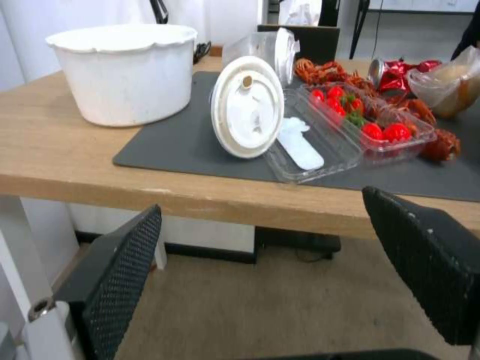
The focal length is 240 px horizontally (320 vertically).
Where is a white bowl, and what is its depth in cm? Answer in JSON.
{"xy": [127, 71], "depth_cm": 33.0}
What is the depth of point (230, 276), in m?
1.103
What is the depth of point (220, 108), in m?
0.273
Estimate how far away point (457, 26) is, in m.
2.316
